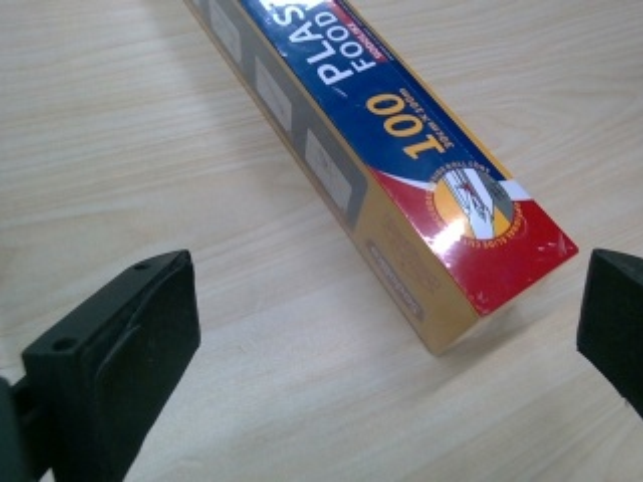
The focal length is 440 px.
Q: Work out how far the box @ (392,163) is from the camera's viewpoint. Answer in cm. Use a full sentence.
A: The box @ (392,163) has a depth from the camera of 16.4 cm.
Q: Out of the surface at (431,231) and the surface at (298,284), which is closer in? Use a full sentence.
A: Checking the surface at (431,231) against the surface at (298,284), the one with less depth is the surface at (431,231).
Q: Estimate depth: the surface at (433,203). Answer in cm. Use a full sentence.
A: From the lens, the surface at (433,203) is about 15.8 cm away.
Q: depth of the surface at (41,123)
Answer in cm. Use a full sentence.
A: The distance between the camera and the surface at (41,123) comes out to 22.1 cm.
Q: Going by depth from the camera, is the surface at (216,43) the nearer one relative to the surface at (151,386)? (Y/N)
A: N.
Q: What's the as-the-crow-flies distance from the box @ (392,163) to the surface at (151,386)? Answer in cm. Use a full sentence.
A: Taking depth into account, the box @ (392,163) and the surface at (151,386) are 11.8 cm apart.
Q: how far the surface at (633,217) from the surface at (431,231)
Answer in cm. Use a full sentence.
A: From the surface at (633,217) to the surface at (431,231) it is 16.0 cm.
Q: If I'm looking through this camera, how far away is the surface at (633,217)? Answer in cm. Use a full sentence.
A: The surface at (633,217) has a depth from the camera of 23.5 cm.
